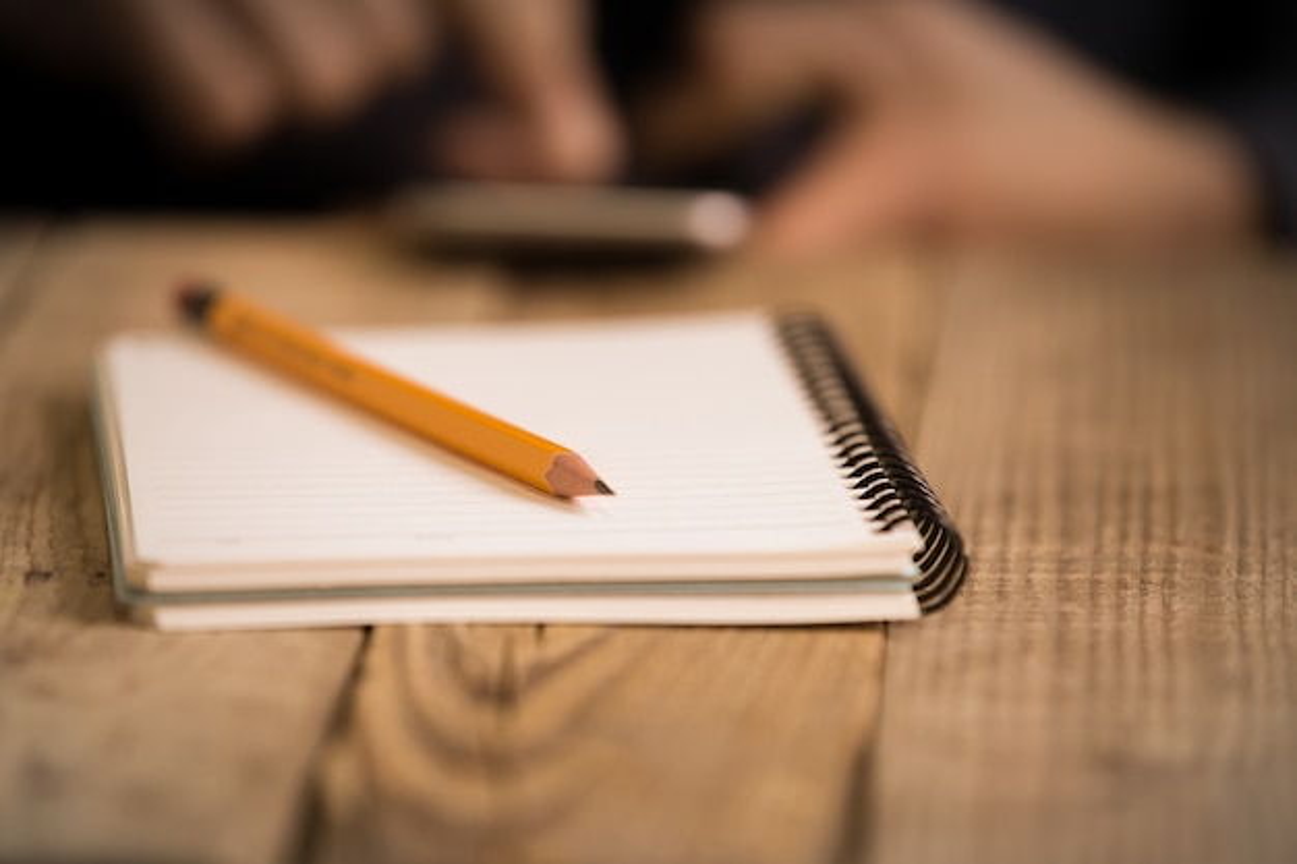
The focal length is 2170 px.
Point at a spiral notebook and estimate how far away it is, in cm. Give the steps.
Pixel: (496, 548)
Edge pixels: (104, 479), (931, 492)
Size in the image = √((931 - 104)² + (492 - 479)²) = 827 px
True size ≈ 14.9 cm
Distance = focal length · true size / size in the image = 2170 · 14.9 / 827 = 39.1 cm
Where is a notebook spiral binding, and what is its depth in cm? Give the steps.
Pixel: (875, 456)
Edge pixels: (790, 311), (954, 595)
Size in the image = √((954 - 790)² + (595 - 311)²) = 328 px
True size ≈ 6.1 cm
Distance = focal length · true size / size in the image = 2170 · 6.1 / 328 = 40.4 cm
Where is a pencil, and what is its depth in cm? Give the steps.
Pixel: (388, 392)
Edge pixels: (177, 293), (612, 492)
Size in the image = √((612 - 177)² + (492 - 293)²) = 478 px
True size ≈ 9.3 cm
Distance = focal length · true size / size in the image = 2170 · 9.3 / 478 = 42.2 cm
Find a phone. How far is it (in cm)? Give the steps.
Pixel: (566, 218)
Edge pixels: (388, 214), (748, 218)
Size in the image = √((748 - 388)² + (218 - 214)²) = 360 px
True size ≈ 9.6 cm
Distance = focal length · true size / size in the image = 2170 · 9.6 / 360 = 57.9 cm
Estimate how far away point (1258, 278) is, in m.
0.568
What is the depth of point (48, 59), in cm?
76.6
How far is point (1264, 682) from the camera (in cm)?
36.3
